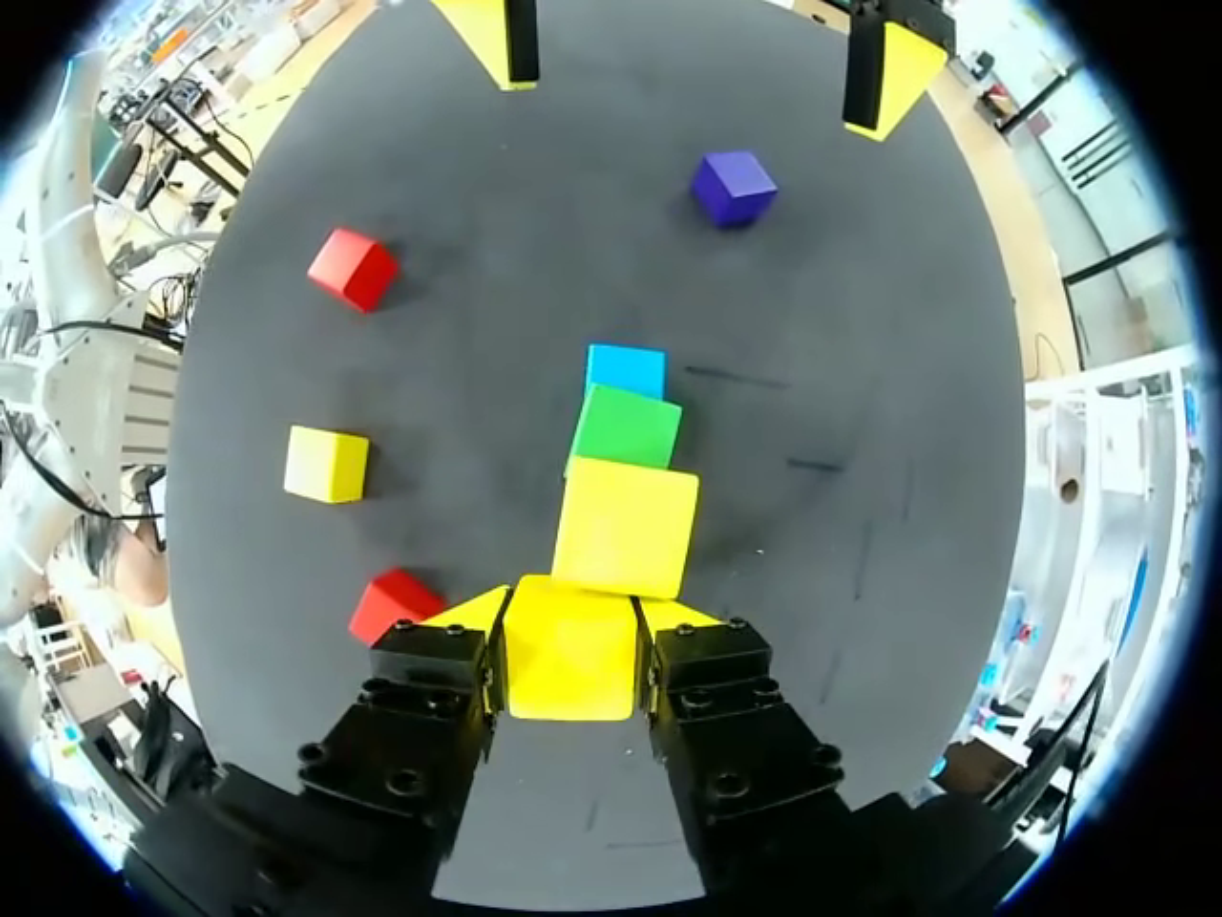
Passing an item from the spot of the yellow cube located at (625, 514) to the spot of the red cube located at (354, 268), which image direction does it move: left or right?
left
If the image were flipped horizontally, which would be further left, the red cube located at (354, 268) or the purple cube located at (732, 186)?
the purple cube
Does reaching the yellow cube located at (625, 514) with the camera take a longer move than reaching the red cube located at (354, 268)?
no
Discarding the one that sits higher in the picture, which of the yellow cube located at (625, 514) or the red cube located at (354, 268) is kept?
the yellow cube
